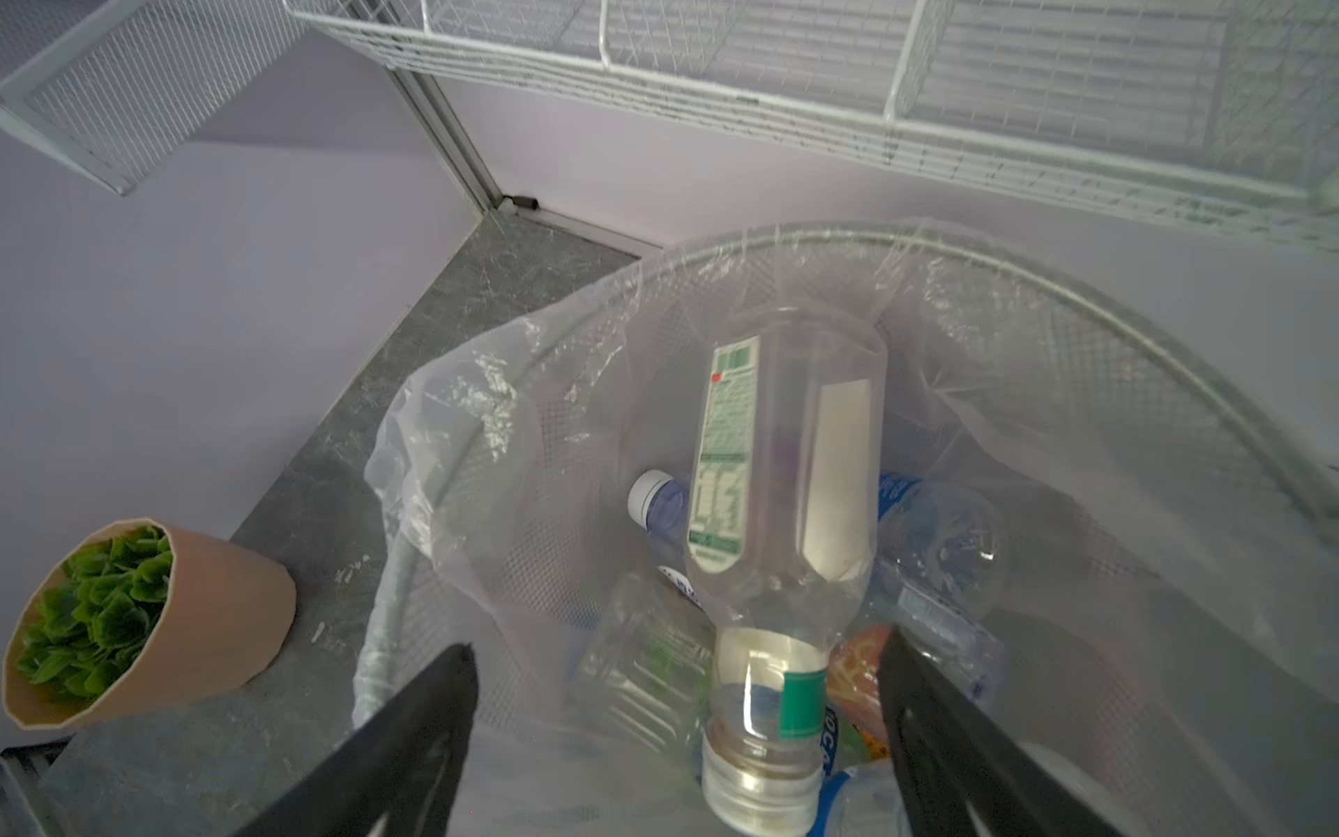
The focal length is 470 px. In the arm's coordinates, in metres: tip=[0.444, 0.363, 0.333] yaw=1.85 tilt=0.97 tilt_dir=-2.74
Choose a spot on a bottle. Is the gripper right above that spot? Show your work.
Bottle: pixel (941, 527)
Going straight down, the gripper lands at: (743, 671)
Error right in the picture ≈ 0.105 m
Error up in the picture ≈ 0.055 m
Picture right, in the arm's axes = (cos(yaw), sin(yaw)) = (cos(1.85), sin(1.85)) = (-0.276, 0.961)
Picture up, in the arm's axes = (-sin(yaw), cos(yaw)) = (-0.961, -0.276)
Move = error right · picture right + error up · picture up = 0.105 · (-0.276, 0.961) + 0.055 · (-0.961, -0.276) = (-0.082, 0.086) m
Target = tip + move = (0.444, 0.363) + (-0.082, 0.086) = (0.362, 0.449) m
Distance to move = √((-0.082)² + 0.086²) = 0.119 m
Lined up (within 0.02 m)? 0.119 ≥ 0.02, so no
